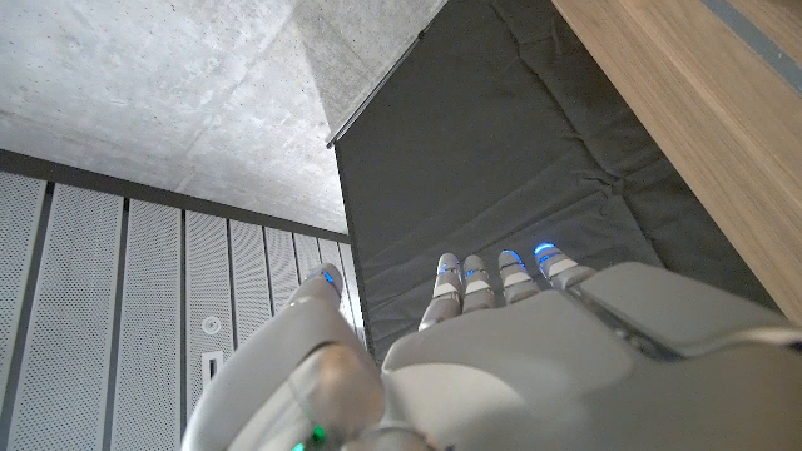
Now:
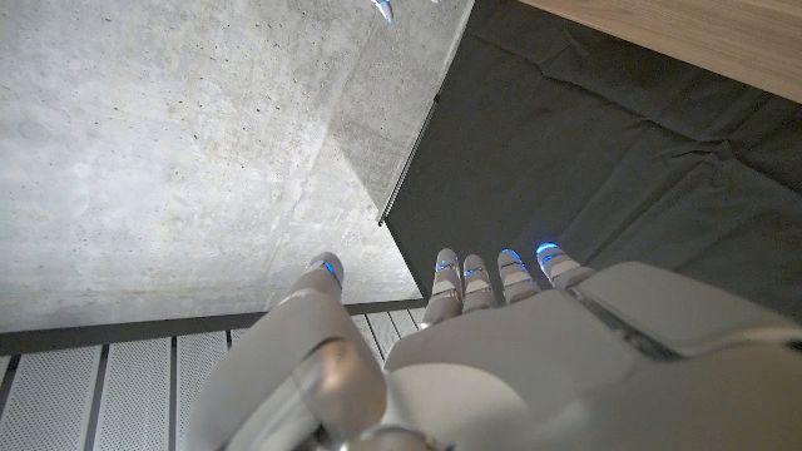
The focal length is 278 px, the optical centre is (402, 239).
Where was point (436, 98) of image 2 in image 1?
[420, 34]
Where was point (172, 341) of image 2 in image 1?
[47, 186]
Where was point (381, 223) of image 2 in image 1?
[330, 146]
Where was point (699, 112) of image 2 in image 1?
[616, 147]
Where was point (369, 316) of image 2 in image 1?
[296, 235]
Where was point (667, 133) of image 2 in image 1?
[588, 156]
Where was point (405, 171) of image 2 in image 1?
[368, 100]
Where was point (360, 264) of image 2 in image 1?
[298, 181]
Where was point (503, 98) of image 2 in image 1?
[478, 63]
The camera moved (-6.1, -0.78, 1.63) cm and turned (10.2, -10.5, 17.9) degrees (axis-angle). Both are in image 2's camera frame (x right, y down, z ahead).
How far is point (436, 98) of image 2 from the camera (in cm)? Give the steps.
Match in image 1: (420, 34)
Lens distortion: small, but non-square pixels can throw off triangulation
Estimated depth ≈ 108.3 cm
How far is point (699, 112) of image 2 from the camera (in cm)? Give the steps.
Match in image 1: (616, 147)
Lens distortion: small, but non-square pixels can throw off triangulation
Estimated depth ≈ 50.1 cm
